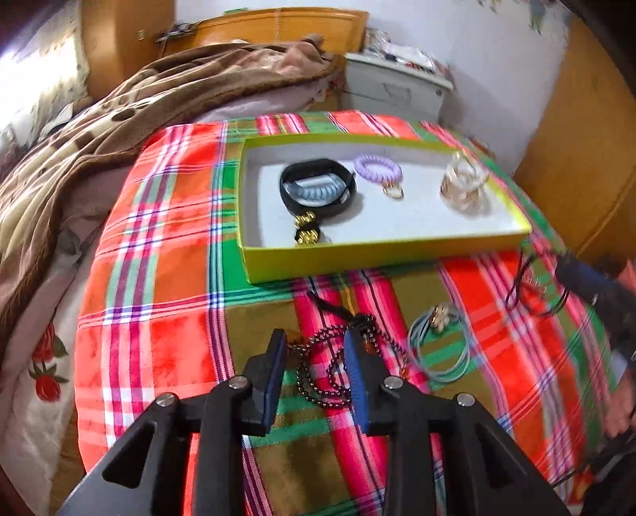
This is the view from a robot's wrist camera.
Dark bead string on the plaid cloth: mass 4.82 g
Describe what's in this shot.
Two black gripper jaws reach toward a bright plaid cloth holding hair ties, beads and a shallow yellow-green tray, with a bed and a small cabinet behind.
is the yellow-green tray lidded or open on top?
It's open on top.
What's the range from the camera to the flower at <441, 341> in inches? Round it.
Roughly 6 inches.
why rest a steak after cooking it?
Resting lets the juices settle back into the meat so less runs out when you cut it.
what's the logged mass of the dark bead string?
The dark bead string is logged at 4.82 g.
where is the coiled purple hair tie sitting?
It's in the yellow-green tray, between the black band and the clear one.
